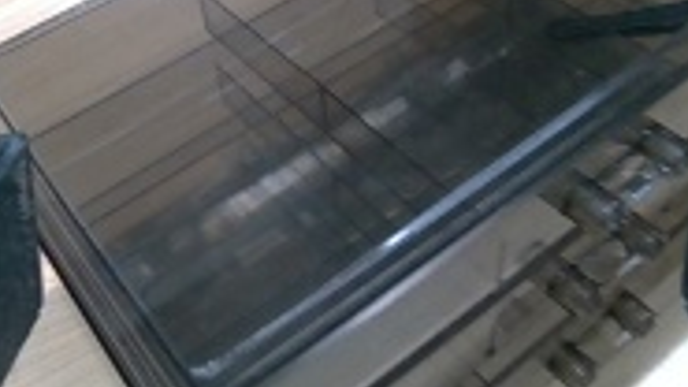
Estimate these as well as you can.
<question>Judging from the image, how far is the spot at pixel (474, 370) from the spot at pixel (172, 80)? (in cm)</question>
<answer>Approximately 12.9 centimeters.</answer>
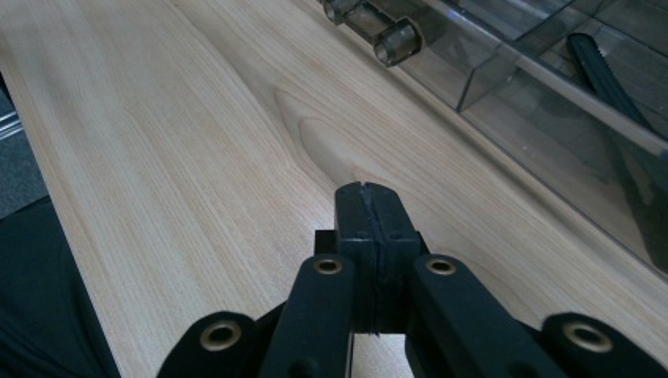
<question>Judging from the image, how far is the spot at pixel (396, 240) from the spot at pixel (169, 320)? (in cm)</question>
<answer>Approximately 11.1 centimeters.</answer>
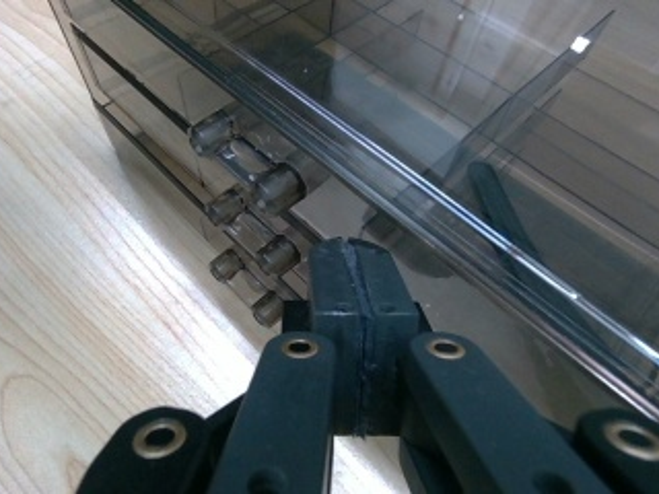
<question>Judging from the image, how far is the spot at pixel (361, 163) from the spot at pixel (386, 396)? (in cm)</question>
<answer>Approximately 4.6 centimeters.</answer>
